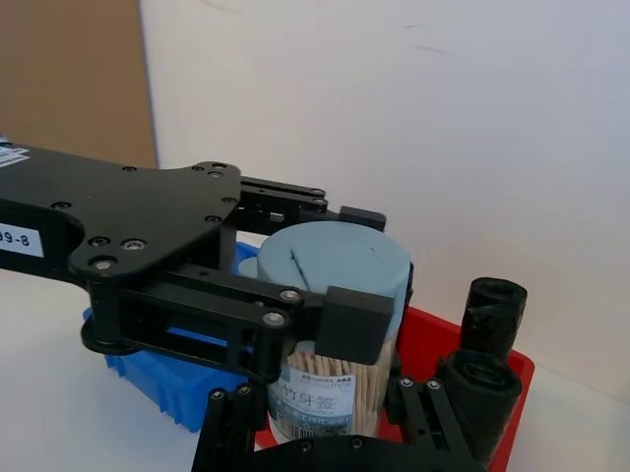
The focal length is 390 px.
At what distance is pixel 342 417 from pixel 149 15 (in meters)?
0.832

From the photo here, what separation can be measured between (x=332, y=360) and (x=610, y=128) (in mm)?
405

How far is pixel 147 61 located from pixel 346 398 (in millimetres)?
840

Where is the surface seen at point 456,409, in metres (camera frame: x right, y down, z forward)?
(0.090, 0.109, 0.241)

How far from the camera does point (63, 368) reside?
44.1 cm

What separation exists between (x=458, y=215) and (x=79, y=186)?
17.52 inches

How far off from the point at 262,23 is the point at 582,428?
658 mm

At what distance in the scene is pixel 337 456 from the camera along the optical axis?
10.2cm

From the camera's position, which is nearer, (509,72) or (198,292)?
(198,292)

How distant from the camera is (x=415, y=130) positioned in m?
0.487

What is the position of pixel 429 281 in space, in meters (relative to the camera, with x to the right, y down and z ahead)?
(0.163, 0.063, 0.543)

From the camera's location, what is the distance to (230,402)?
13.5cm

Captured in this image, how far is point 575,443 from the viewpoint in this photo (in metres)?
0.385

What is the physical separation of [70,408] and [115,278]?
40.6 centimetres

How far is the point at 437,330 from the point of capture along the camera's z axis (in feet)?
1.443

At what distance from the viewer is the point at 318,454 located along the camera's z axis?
4.04 inches

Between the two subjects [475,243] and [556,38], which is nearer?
[556,38]

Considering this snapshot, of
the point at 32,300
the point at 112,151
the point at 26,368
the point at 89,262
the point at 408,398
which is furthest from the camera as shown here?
the point at 112,151

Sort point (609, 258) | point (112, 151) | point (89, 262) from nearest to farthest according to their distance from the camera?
point (89, 262) → point (609, 258) → point (112, 151)

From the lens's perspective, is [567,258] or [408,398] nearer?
[408,398]

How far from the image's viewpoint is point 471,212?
0.476 metres

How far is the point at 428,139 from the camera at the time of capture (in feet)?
1.574

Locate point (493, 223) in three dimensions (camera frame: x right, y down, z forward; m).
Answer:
(0.216, -0.015, 0.463)
